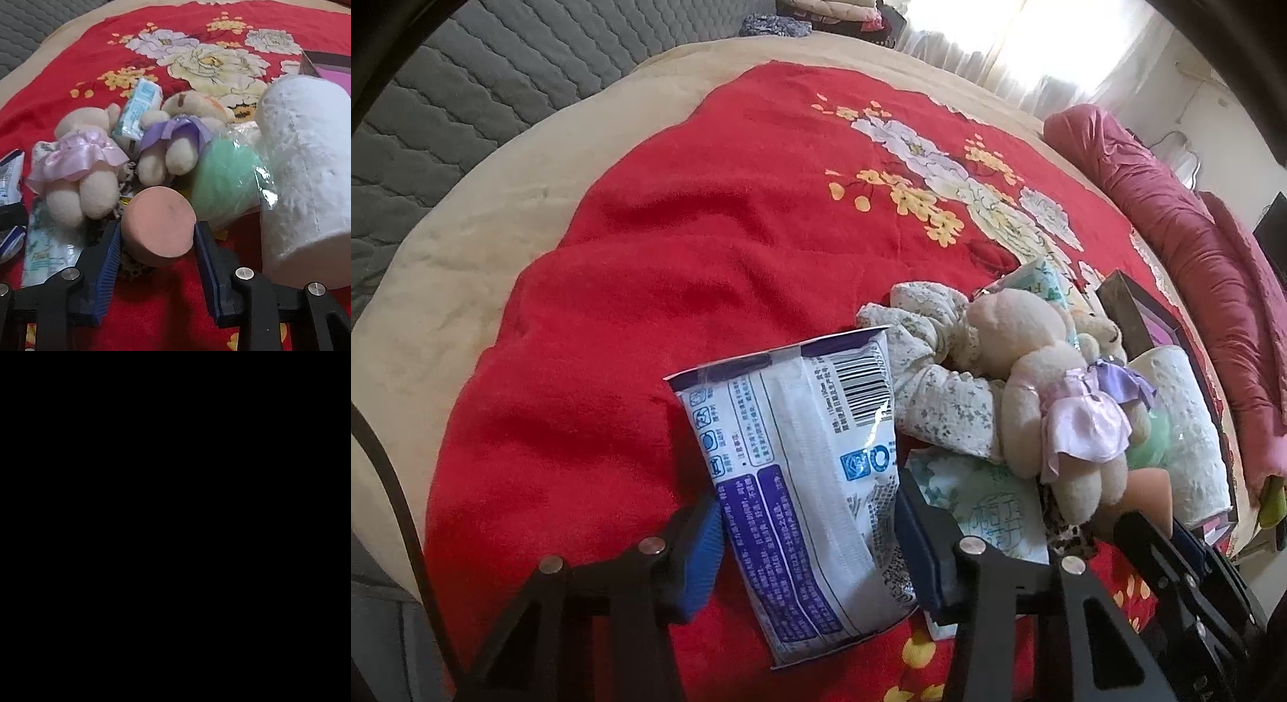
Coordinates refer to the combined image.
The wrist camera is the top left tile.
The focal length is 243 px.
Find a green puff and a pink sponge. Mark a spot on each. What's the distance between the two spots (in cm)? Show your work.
Green puff: pixel (223, 182), depth: about 12.8 cm
Pink sponge: pixel (160, 227), depth: about 11.1 cm
Difference in the image plane: about 3.9 cm
Depth difference = 12.8 - 11.1 = 1.7 cm
Straight-line distance = sqrt(difference in the image plane^2 + depth difference^2) = sqrt(3.9^2 + 1.7^2) = 4.3 cm
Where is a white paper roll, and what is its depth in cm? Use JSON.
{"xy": [329, 186], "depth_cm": 8.4}
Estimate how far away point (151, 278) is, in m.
0.144
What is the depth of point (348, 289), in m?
0.106
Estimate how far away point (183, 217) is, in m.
0.119
